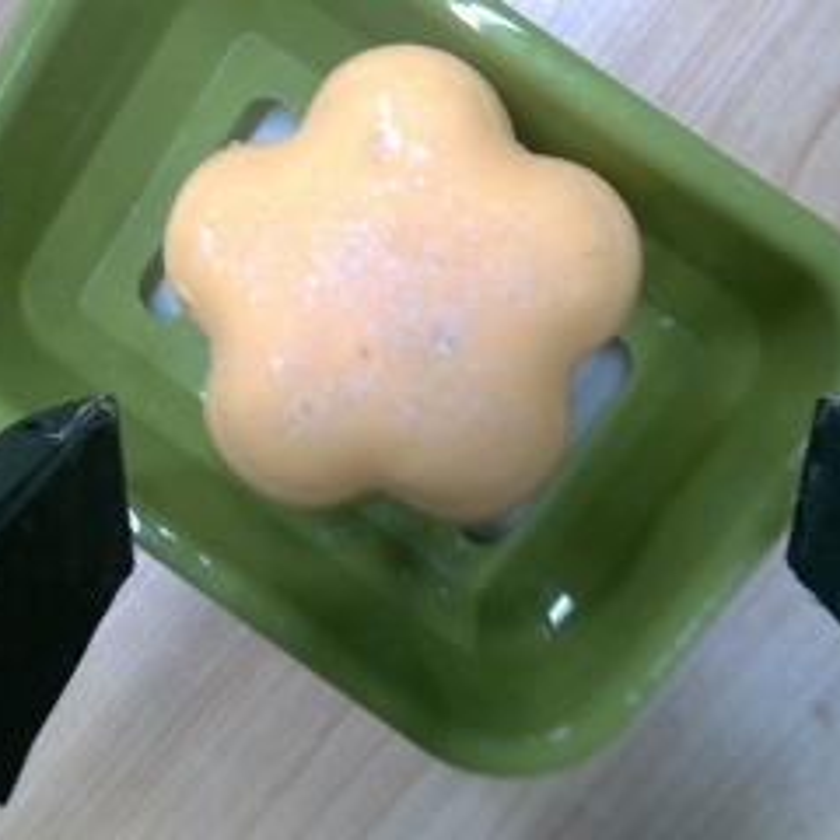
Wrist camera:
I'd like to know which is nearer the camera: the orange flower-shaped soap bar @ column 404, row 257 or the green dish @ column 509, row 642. the orange flower-shaped soap bar
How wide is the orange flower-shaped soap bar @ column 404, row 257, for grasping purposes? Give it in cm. 5.9 centimetres
